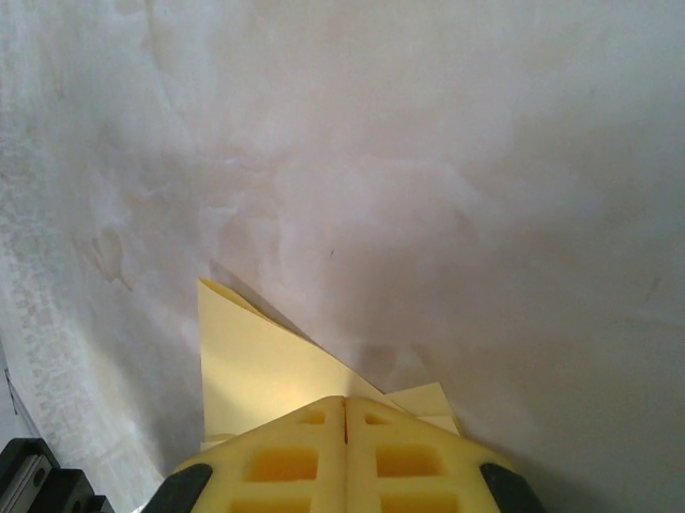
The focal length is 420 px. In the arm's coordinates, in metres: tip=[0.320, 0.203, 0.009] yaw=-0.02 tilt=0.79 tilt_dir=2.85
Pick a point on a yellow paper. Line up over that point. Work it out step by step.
Yellow paper: pixel (262, 374)
Where the gripper would land: (349, 417)
Offset right in the picture: about -0.032 m
Offset up in the picture: about -0.002 m
Picture right, in the arm's axes = (cos(yaw), sin(yaw)) = (cos(-0.02), sin(-0.02)) = (1.000, -0.020)
Picture up, in the arm's axes = (-sin(yaw), cos(yaw)) = (0.020, 1.000)
Move = offset right * picture right + offset up * picture up = -0.032 * (1.000, -0.020) + (-0.002) * (0.020, 1.000) = (-0.032, -0.001) m
Target = tip + move = (0.320, 0.203) + (-0.032, -0.001) = (0.288, 0.202) m
Distance to move = sqrt((-0.032)^2 + (-0.001)^2) = 0.032 m
Lined up already (within 0.02 m)? 0.032 >= 0.02, so no
